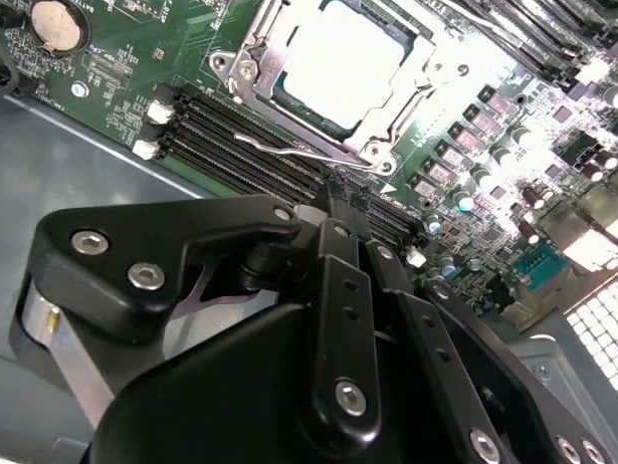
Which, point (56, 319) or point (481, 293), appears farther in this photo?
point (481, 293)

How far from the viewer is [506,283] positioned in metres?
0.230

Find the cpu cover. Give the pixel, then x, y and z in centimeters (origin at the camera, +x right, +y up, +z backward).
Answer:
(389, 132), at (3.8, 4.8, -19.0)

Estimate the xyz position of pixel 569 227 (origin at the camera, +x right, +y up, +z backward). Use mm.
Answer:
(130, 2, -198)

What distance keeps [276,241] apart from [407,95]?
0.109 metres

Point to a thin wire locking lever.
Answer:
(278,152)

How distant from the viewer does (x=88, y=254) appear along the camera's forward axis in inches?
2.73

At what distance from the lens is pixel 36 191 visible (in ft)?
0.690

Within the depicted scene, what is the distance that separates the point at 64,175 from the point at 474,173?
0.682ft

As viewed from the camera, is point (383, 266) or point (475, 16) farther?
point (475, 16)

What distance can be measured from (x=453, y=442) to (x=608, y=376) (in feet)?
0.523

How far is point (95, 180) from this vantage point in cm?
19.7

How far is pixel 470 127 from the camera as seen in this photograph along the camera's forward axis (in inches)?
7.48

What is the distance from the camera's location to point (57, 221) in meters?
0.072

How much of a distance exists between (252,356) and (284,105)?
0.140m

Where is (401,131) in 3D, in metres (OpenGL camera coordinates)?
(0.044, 0.048, -0.188)

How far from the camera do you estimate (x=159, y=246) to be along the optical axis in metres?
0.079

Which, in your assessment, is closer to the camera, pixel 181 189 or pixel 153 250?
pixel 153 250

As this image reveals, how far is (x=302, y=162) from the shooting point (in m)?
0.200
